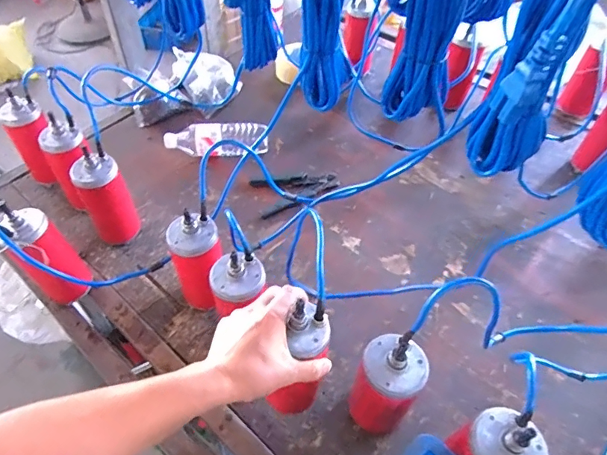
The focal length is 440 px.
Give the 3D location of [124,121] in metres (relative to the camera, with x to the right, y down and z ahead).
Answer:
(-0.424, -0.250, 1.015)

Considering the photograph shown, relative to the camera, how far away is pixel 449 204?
88.8cm

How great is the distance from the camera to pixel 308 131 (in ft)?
3.384

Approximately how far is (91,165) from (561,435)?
2.605ft

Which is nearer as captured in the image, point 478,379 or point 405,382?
point 405,382

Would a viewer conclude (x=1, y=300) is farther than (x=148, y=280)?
Yes

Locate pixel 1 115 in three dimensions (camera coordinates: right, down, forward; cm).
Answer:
(-55.7, -20.8, 77.3)

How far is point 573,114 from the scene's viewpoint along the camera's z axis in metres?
1.019

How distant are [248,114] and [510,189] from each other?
1.975ft

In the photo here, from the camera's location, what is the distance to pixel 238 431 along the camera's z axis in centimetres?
62.1

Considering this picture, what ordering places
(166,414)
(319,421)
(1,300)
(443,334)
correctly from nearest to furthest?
(166,414) → (319,421) → (443,334) → (1,300)

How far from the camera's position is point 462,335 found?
28.73 inches

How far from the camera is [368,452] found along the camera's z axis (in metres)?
0.622

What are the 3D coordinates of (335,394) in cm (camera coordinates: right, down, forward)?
(4.7, 24.8, 66.6)

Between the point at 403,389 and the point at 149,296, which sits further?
the point at 149,296

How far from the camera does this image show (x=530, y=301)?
0.795 m

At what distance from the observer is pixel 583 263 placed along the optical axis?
0.809 m

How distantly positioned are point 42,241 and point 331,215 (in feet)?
1.662

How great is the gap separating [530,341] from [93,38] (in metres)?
2.683

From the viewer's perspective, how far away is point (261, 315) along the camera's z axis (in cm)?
48.9

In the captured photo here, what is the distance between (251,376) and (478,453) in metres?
0.244

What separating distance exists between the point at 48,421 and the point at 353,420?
0.425 metres

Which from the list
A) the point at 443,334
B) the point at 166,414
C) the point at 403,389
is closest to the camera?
the point at 166,414
